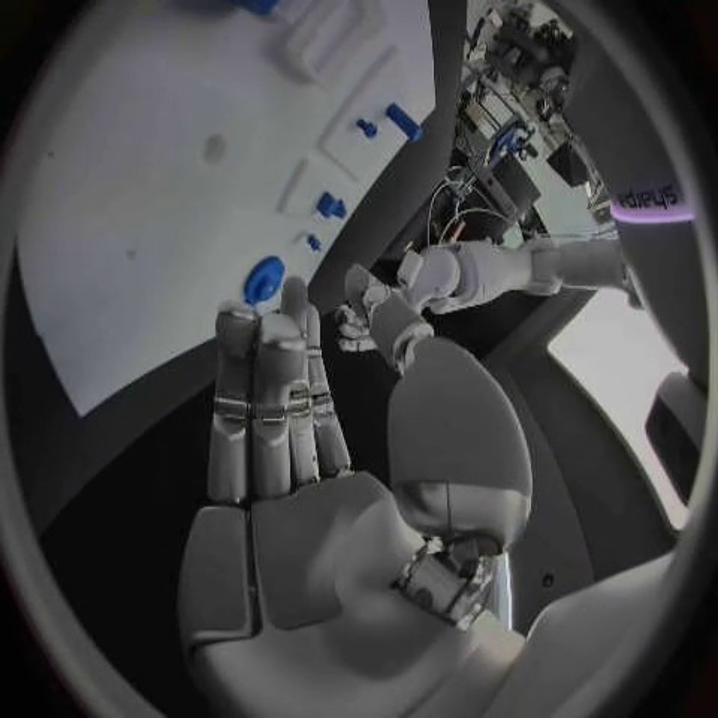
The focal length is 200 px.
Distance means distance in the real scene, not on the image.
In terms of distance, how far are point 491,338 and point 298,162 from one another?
317.7 cm

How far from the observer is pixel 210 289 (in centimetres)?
17.9

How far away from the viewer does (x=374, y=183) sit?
291 millimetres

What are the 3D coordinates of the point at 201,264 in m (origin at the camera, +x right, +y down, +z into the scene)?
(-0.139, -0.069, 0.146)

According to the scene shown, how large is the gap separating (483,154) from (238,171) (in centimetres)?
143.1

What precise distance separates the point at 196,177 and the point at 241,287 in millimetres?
144

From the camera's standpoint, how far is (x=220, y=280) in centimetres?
18.5

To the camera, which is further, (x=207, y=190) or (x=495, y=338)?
(x=495, y=338)

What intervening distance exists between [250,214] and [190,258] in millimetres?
63

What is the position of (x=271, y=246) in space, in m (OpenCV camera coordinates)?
(-0.099, -0.108, 0.218)

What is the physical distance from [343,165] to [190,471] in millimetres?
424

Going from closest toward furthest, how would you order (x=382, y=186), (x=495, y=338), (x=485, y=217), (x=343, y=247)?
1. (x=382, y=186)
2. (x=343, y=247)
3. (x=485, y=217)
4. (x=495, y=338)

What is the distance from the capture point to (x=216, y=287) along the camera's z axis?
0.186 meters

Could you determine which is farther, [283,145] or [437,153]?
[437,153]

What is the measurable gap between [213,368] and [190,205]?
268 millimetres

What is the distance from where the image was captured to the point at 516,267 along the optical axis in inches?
14.61

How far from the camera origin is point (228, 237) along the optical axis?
0.503ft

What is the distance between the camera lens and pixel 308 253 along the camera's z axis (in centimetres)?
31.0

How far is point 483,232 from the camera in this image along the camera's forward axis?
1.064 metres

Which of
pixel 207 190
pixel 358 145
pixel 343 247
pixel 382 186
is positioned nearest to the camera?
pixel 207 190

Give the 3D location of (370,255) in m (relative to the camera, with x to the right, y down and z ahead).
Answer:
(0.056, -0.272, 0.635)

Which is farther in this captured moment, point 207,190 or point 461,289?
point 461,289

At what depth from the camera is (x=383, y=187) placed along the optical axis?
330 millimetres
